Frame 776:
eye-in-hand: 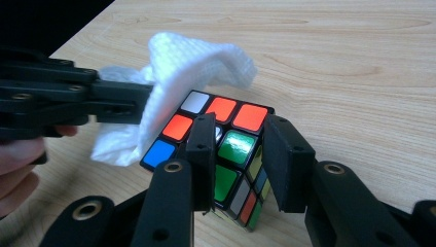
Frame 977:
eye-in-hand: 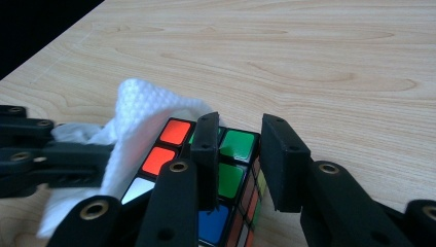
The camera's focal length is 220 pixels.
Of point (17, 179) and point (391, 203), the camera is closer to point (17, 179).
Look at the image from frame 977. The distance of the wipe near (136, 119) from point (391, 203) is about 14.6 centimeters.
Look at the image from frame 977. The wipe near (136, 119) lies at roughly 9.6 centimeters from the camera.
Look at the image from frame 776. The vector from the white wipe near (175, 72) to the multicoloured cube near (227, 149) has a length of 4.2 centimeters.
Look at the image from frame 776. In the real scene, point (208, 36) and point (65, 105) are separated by 20.2 centimeters, point to point.
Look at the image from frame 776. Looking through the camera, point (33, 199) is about 20.8 centimeters away.
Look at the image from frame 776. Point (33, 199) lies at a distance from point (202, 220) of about 17.3 centimeters.
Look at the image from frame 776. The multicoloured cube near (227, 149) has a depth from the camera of 9.5 centimeters.
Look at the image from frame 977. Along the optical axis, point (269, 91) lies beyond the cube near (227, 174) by 11.1 centimeters.
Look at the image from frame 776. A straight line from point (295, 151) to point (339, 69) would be 14.9 centimeters long.
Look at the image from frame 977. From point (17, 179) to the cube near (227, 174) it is 9.7 centimeters.
